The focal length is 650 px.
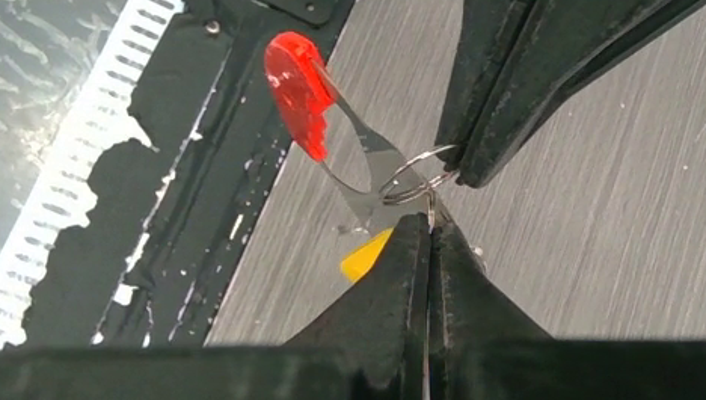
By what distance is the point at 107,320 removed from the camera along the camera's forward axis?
0.43 metres

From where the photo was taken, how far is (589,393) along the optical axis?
0.03 m

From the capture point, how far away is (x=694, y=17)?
1.599ft

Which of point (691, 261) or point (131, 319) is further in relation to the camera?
point (691, 261)

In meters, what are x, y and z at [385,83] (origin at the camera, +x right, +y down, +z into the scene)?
(0.023, -0.081, 0.451)

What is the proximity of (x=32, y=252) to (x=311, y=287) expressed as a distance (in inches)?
6.57

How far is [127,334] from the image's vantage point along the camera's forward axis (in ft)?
1.40

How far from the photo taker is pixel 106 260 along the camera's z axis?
42.4cm

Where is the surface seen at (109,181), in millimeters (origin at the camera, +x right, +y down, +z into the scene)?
(-147, -12, 424)

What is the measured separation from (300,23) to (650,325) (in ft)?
1.12

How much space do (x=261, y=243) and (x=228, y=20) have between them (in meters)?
0.15

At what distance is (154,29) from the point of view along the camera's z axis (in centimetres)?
42.8

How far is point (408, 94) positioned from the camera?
45.4 centimetres

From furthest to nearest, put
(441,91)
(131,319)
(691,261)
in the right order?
(691,261)
(441,91)
(131,319)

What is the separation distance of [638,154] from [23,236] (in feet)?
1.39

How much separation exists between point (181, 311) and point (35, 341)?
0.08 metres

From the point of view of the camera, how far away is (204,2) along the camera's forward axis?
0.43m

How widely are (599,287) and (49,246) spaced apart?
1.217 ft

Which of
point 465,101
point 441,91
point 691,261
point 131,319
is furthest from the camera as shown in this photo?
point 691,261

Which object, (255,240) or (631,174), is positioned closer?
(255,240)

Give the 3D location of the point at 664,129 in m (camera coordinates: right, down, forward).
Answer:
(0.245, -0.055, 0.483)

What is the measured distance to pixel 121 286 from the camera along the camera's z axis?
42.7 cm
